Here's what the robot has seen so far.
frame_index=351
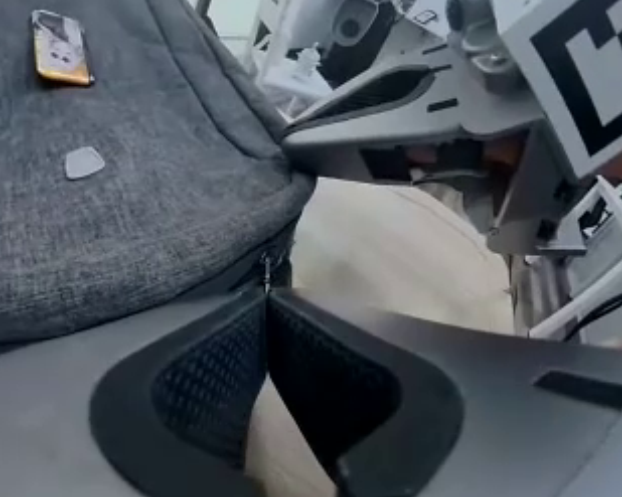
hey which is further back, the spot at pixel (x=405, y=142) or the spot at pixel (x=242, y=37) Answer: The spot at pixel (x=242, y=37).
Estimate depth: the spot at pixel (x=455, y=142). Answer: ~11.7 centimeters.
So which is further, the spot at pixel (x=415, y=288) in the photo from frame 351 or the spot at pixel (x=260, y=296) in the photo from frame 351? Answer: The spot at pixel (x=415, y=288) in the photo from frame 351.
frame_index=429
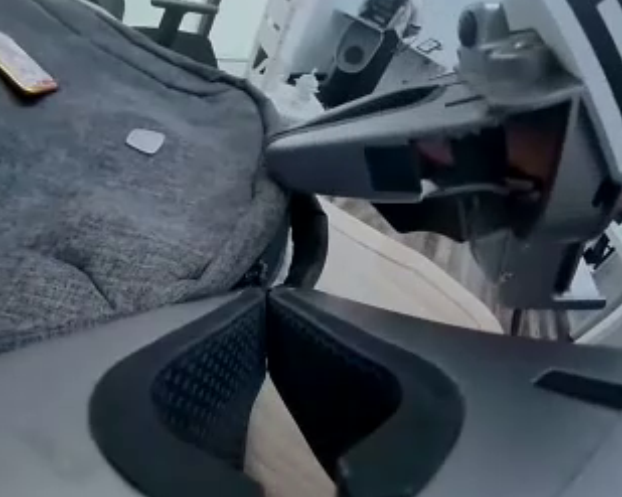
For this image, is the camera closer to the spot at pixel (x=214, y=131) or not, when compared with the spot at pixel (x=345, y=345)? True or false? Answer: False.
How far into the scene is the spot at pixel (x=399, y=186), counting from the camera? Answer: ~11.9 centimeters.
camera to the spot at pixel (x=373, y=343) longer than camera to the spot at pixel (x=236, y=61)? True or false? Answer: False.
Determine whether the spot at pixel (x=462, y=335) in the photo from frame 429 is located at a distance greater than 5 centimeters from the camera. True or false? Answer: True.
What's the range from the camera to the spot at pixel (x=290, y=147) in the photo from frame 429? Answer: ~13.5 centimeters.
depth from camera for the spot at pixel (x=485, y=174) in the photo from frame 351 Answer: ~12.8 centimeters.
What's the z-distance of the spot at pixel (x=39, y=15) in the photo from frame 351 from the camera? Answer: ~11.5 centimeters.
